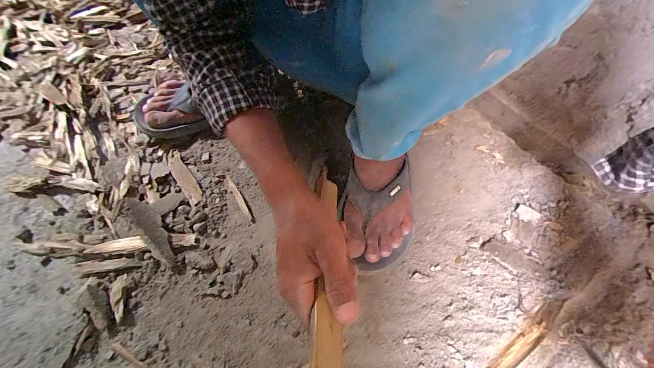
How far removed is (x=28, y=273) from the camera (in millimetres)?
429

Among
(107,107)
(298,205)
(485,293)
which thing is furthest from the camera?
(107,107)

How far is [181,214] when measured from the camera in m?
0.448

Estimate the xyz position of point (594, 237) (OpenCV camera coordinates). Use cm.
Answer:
(39.8, 8.0, 43.5)

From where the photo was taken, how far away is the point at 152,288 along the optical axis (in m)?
0.406

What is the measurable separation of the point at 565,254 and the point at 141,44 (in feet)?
2.968

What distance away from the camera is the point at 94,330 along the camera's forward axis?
1.242 ft

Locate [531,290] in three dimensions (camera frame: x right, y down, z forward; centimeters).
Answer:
(28.3, 14.8, 40.2)

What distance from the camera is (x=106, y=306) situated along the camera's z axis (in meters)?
0.392

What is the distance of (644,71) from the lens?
0.396m

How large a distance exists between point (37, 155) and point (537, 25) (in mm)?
731

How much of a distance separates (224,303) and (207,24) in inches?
13.52

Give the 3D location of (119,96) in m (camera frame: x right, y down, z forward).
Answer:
(-0.418, -0.176, 0.575)

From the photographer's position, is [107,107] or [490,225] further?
[107,107]

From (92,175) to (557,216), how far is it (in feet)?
2.499

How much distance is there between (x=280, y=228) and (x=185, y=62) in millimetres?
211

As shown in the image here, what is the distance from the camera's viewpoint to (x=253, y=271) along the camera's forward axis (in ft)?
1.360

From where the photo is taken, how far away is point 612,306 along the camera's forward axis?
37.5cm

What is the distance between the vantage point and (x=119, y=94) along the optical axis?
57.8 centimetres

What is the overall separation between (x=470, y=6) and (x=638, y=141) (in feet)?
0.729

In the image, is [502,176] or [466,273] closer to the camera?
[466,273]

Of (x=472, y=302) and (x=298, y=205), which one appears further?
(x=472, y=302)

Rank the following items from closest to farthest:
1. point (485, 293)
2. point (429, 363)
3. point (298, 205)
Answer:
point (298, 205) → point (429, 363) → point (485, 293)
